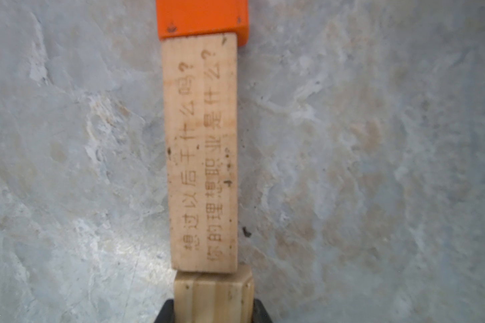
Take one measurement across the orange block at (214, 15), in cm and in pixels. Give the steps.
Physical span ≈ 2.9 cm
Opposite edges: (156, 15), (248, 15)
Span in pixels = 248 − 156 = 92 px
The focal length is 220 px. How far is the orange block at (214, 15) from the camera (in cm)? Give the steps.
Distance = focal length × physical span / span in pixels = 220 × 2.9 / 92 = 6.9 cm
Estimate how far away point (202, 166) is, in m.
0.078
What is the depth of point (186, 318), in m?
0.084
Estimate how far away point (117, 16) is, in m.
0.088
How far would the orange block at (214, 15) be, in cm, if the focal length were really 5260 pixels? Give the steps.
Distance = focal length × physical span / span in pixels = 5260 × 2.9 / 92 = 165.8 cm
